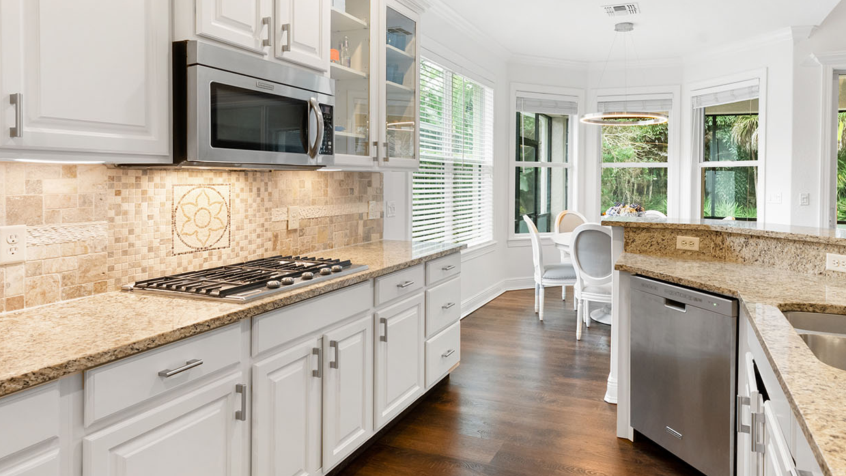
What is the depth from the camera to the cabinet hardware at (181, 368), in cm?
148.2
